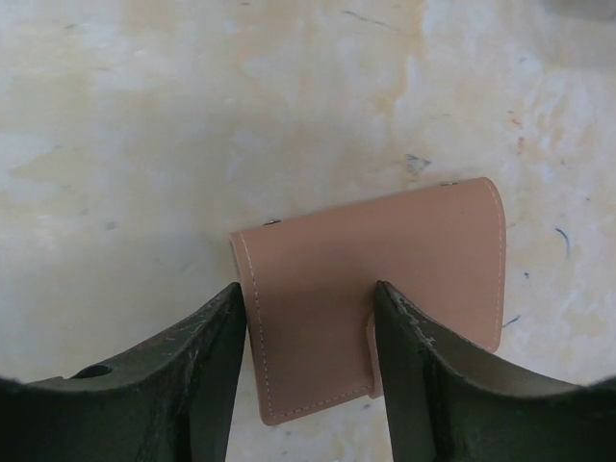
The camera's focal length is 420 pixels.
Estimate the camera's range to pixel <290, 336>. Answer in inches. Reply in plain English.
From the look of it, pixel <290, 336> is 5.9 inches from the camera.
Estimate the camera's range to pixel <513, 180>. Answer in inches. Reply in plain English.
From the look of it, pixel <513, 180> is 7.2 inches from the camera.
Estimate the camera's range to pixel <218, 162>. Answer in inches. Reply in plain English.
From the look of it, pixel <218, 162> is 5.5 inches from the camera.
